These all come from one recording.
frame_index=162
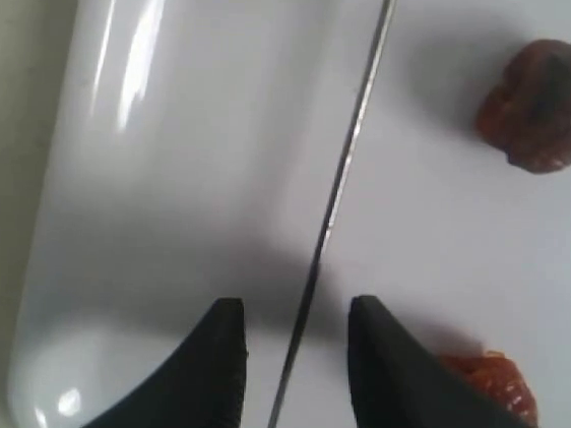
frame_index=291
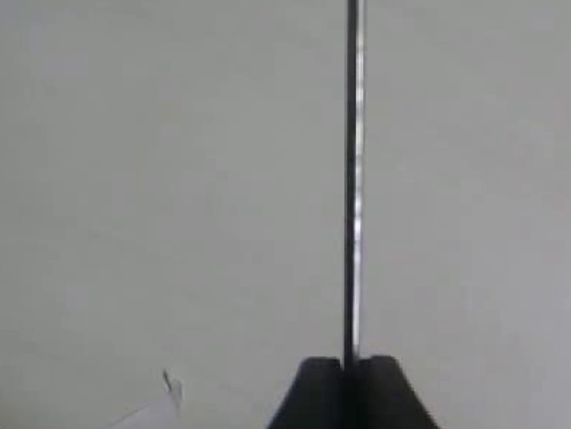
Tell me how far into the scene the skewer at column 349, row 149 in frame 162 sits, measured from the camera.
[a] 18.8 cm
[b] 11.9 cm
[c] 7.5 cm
[b]
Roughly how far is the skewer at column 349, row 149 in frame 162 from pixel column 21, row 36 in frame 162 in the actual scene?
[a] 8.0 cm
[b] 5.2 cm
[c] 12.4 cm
[a]
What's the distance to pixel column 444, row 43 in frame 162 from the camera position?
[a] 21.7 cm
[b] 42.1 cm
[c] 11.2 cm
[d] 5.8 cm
[c]
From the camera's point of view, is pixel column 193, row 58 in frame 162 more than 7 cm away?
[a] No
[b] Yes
[b]
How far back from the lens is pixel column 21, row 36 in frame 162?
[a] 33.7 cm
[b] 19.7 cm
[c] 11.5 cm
[c]
